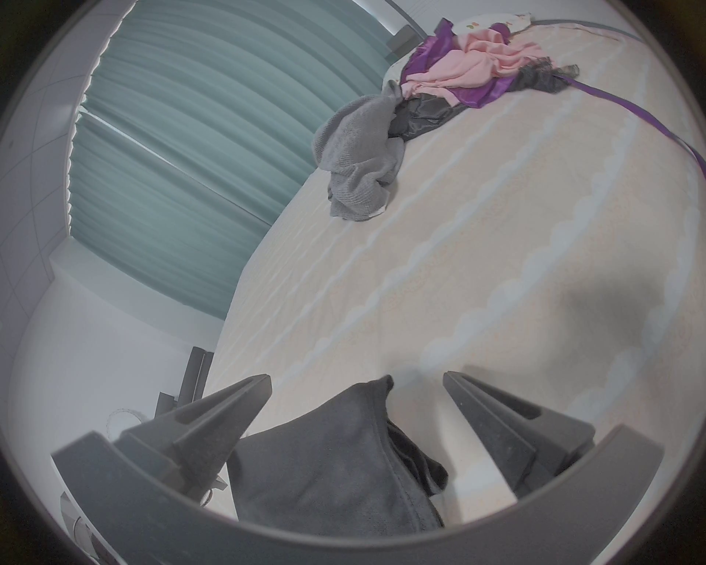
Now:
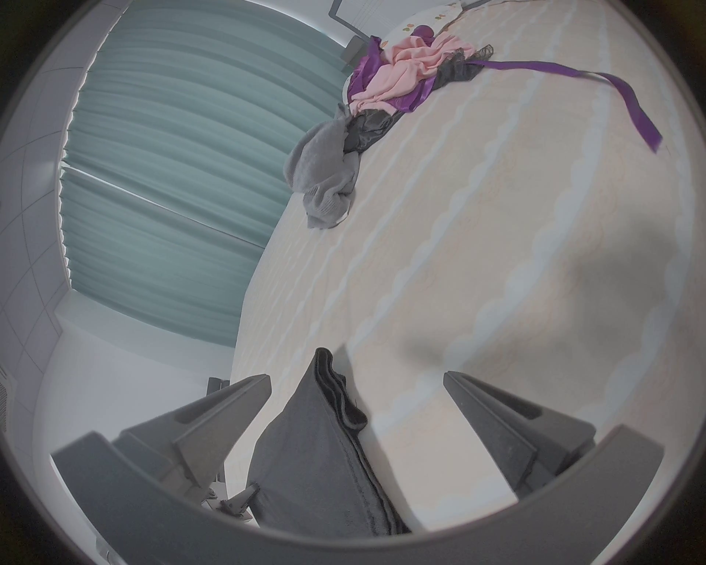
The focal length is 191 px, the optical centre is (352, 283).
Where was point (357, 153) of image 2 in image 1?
[403, 141]
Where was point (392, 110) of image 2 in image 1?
[453, 101]
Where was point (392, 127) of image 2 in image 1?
[452, 120]
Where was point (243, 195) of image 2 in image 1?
[258, 167]
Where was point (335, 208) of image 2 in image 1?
[373, 199]
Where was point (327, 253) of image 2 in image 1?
[351, 252]
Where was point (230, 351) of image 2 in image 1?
[218, 326]
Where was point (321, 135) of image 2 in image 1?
[366, 109]
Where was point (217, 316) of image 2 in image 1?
[211, 286]
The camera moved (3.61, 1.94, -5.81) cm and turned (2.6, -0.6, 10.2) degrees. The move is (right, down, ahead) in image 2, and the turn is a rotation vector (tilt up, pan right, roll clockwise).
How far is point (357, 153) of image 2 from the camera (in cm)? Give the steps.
Same point in image 1: (403, 141)
Lens distortion: too large to triangulate
Estimated depth: about 35.1 cm
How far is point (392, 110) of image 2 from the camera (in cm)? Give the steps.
Same point in image 1: (453, 101)
Lens distortion: too large to triangulate
Estimated depth: about 27.4 cm
